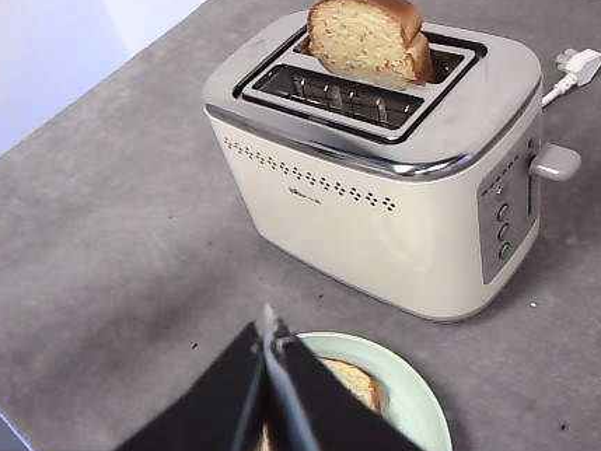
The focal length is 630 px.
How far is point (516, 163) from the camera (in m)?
0.429
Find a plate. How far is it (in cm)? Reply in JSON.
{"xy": [418, 401], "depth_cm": 47.2}
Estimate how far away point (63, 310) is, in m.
0.650
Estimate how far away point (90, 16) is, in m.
1.561
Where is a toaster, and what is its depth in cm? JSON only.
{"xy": [369, 191], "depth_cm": 42.3}
